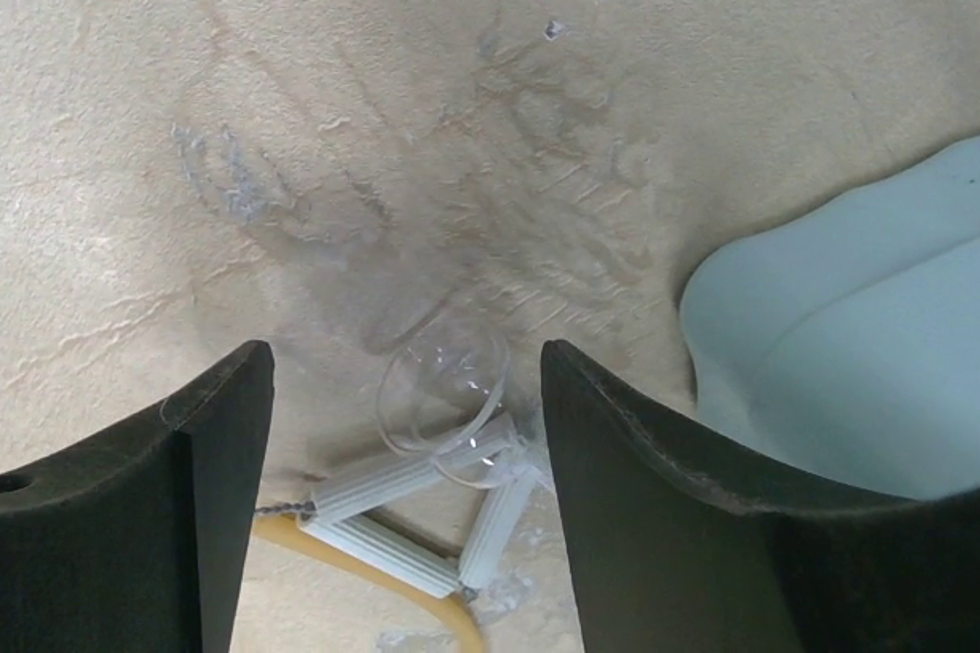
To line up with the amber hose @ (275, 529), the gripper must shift left.
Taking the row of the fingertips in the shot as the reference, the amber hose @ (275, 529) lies below it.
